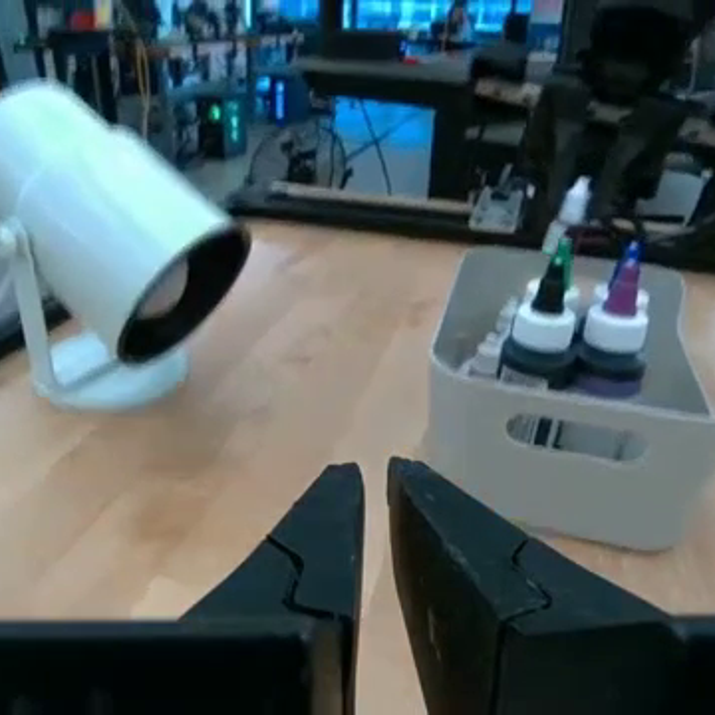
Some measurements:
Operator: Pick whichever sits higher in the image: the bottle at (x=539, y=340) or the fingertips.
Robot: The bottle at (x=539, y=340).
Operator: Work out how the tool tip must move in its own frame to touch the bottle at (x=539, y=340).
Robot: Right: 0.101 metres, down: 0.040 metres, forward: 0.202 metres.
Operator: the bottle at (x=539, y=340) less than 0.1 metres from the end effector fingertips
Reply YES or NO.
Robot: NO.
